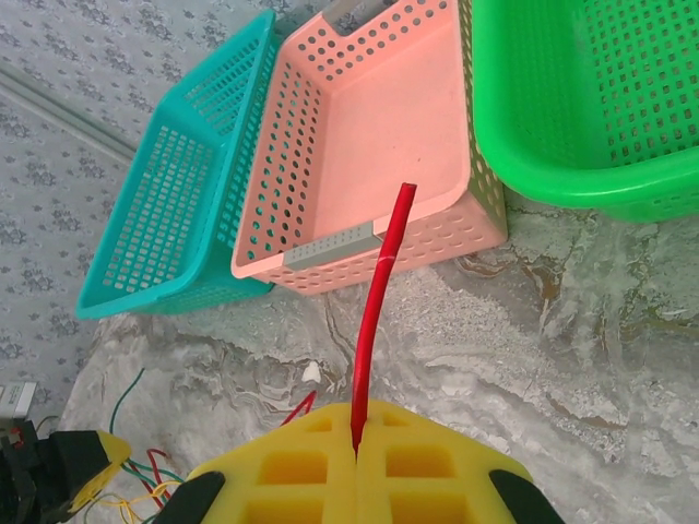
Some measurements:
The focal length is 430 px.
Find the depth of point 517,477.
Its depth is about 6.1 centimetres.
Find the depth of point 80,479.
Its depth is about 34.8 centimetres.
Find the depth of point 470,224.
Its depth is about 26.6 centimetres.
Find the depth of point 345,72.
Its depth is about 48.8 centimetres.
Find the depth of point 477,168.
Its depth is about 25.8 centimetres.
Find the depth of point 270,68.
Its depth is about 45.6 centimetres.
